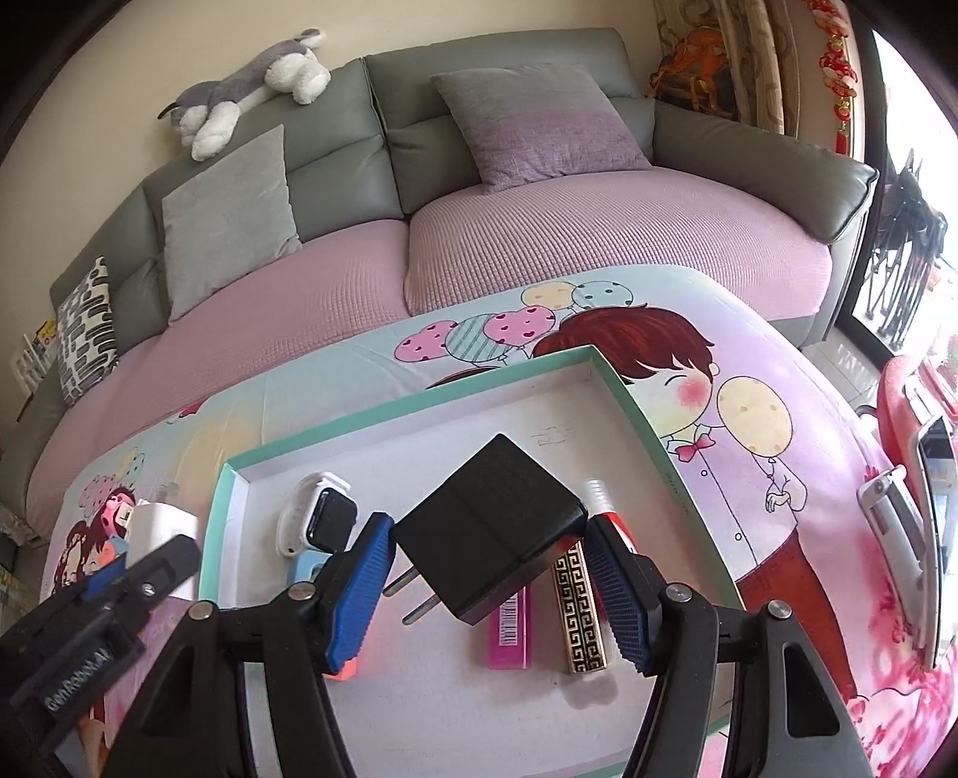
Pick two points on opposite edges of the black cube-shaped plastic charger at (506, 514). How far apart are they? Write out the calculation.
True size ≈ 4.9 cm
Edge pixels: (429, 585), (551, 475)
Size in pixels = √((551 - 429)² + (585 - 475)²) = 164 px
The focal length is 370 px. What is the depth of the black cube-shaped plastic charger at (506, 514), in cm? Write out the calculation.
Distance = focal length × true size / size in pixels = 370 × 4.9 / 164 = 11.1 cm
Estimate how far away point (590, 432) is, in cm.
22.5
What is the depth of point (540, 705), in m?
0.13
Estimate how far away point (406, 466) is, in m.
0.24
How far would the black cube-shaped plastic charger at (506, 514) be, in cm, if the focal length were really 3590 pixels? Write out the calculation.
Distance = focal length × true size / size in pixels = 3590 × 4.9 / 164 = 107.3 cm
